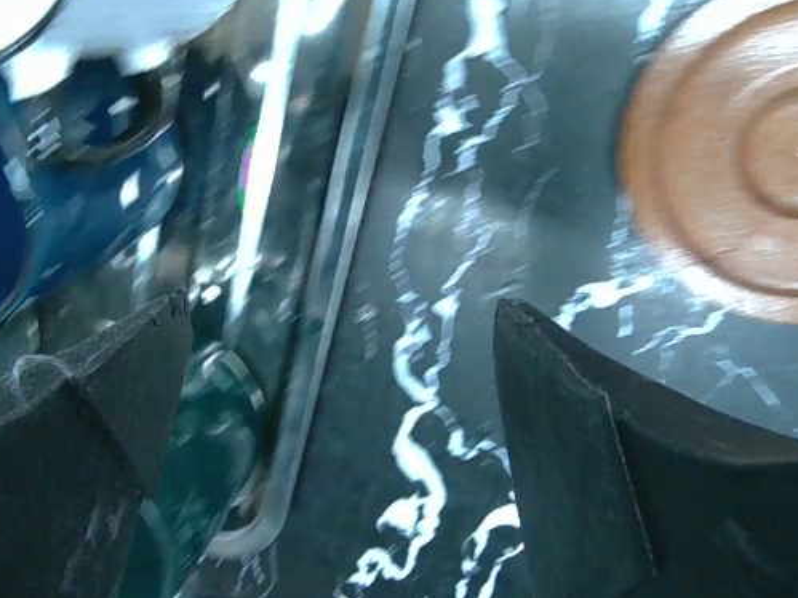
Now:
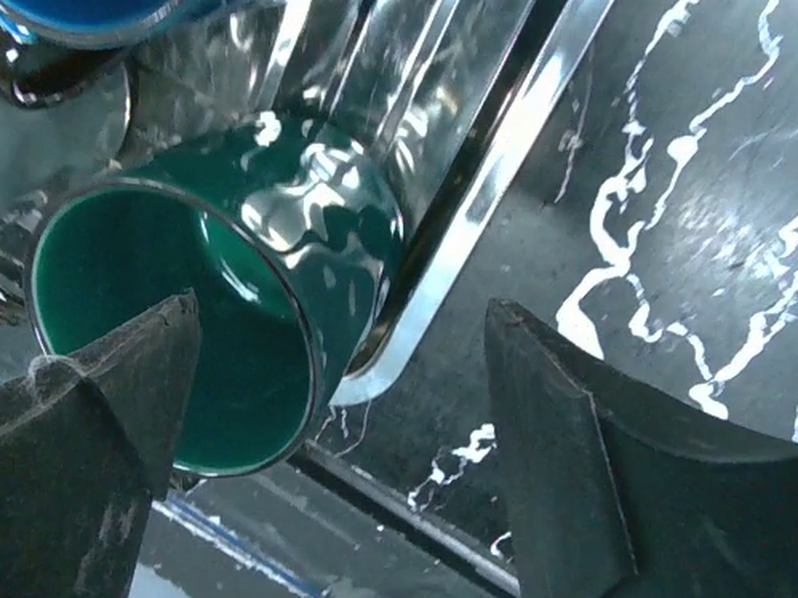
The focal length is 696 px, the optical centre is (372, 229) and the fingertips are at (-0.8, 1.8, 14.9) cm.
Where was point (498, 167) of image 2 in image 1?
[319, 331]
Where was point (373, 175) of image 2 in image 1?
[228, 365]
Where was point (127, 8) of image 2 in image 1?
out of view
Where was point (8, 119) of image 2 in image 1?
out of view
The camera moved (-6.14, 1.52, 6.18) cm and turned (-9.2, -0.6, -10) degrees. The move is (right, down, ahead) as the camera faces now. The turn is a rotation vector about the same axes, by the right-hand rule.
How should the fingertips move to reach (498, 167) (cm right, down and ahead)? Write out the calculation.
Match in image 1: (319, 331)
Lens distortion: small
With the camera's turn undone = (319, 331) rotated by (9.2, 0.6, 10) degrees = (320, 209)
Shift in x = 320 - 498 = -178 px
Pixels from centre = 320 - 372 = -52 px
Depth = (focal length * move right - pixels from centre * move ahead) / shift = (696 * (-6.14) - (-52) * 6.18) / (-178) = (-4273.44 - (-321.36)) / (-178) = -3952.08 / (-178) = 22.2 cm
Right of the camera = (x - centre x) * depth / focal length = (498 - 372) * 22.2 / 696 = 4.0 cm
Down from the camera = (y - centre y) * depth / focal length = (167 - 229) * 22.2 / 696 = -2.0 cm
Offset = (right, down, depth) - fingertips = (4.0, -2.0, 22.2) - (-0.8, 1.8, 14.9) = (4.8, -3.8, 7.3) cm
If I closed now, would that point be between the fingertips? no
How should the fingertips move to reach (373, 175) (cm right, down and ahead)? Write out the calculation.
Match in image 1: (228, 365)
Lens distortion: small
With the camera's turn undone = (228, 365) rotated by (9.2, 0.6, 10) degrees = (226, 226)
Shift in x = 226 - 373 = -147 px
Pixels from centre = 226 - 372 = -146 px
Depth = (focal length * move right - pixels from centre * move ahead) / shift = (696 * (-6.14) - (-146) * 6.18) / (-147) = (-4273.44 - (-902.28)) / (-147) = -3371.16 / (-147) = 22.9 cm
Right of the camera = (x - centre x) * depth / focal length = (373 - 372) * 22.9 / 696 = 0.0 cm
Down from the camera = (y - centre y) * depth / focal length = (175 - 229) * 22.9 / 696 = -1.8 cm
Offset = (right, down, depth) - fingertips = (0.0, -1.8, 22.9) - (-0.8, 1.8, 14.9) = (0.8, -3.6, 8.0) cm
If I closed now, would that point be between the fingertips? no
